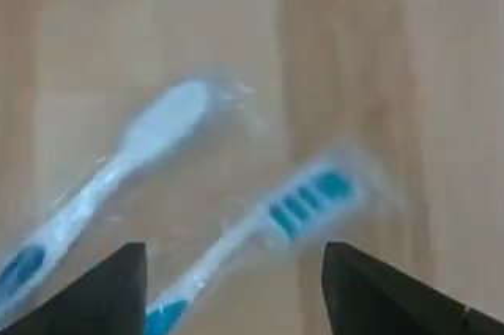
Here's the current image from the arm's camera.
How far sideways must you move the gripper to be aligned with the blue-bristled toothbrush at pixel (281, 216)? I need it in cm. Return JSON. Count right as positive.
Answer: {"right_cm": 1.8}
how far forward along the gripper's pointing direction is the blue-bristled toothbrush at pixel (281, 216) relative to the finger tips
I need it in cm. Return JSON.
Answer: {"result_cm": 6.2}
